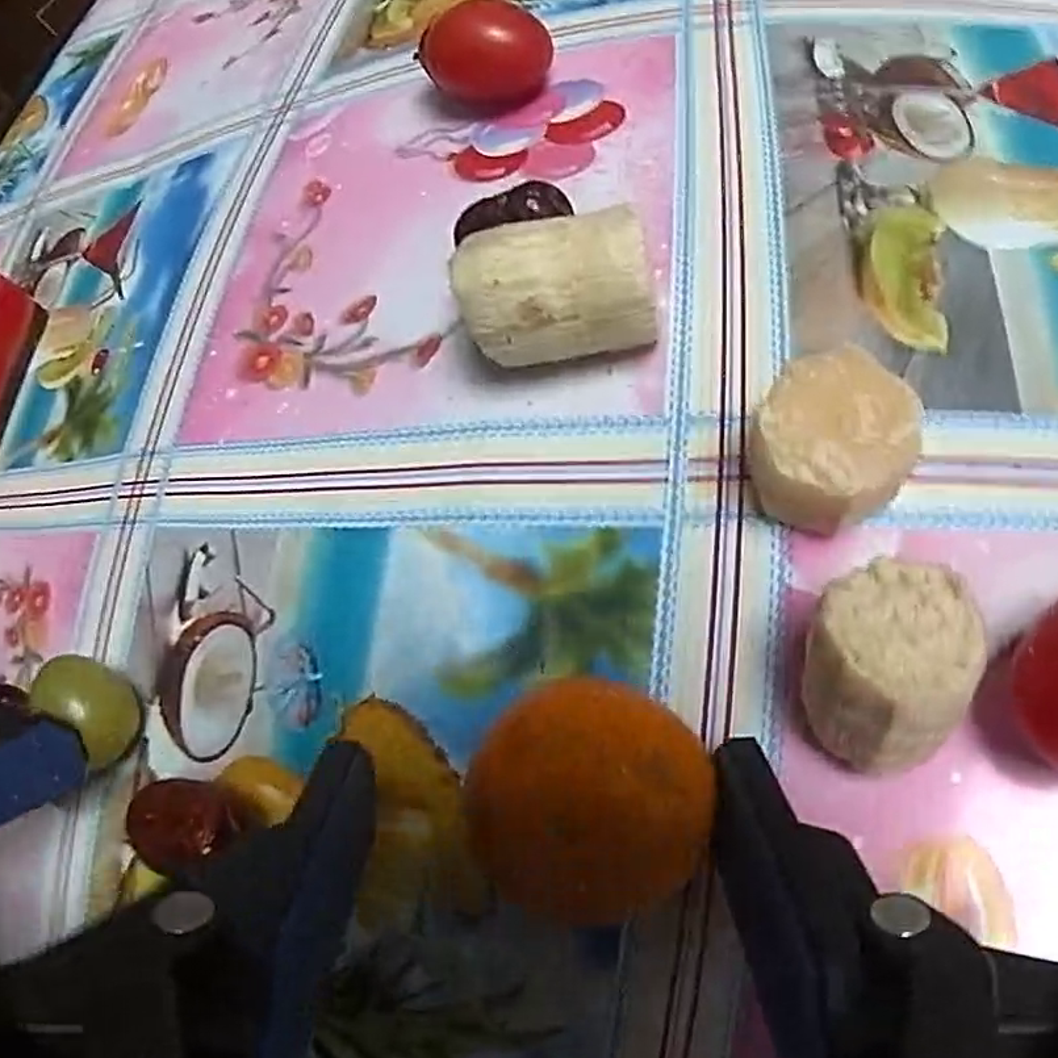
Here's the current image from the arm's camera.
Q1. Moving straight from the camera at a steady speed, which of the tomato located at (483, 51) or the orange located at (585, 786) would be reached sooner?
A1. the orange

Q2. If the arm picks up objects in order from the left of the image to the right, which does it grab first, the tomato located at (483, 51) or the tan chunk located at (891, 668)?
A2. the tomato

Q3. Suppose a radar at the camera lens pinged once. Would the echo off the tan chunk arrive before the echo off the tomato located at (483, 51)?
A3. yes

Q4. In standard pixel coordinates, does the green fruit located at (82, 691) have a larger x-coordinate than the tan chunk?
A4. no

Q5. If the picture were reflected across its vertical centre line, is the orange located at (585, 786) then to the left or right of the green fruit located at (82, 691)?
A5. left

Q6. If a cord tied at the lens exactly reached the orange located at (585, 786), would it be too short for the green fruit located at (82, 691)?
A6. yes

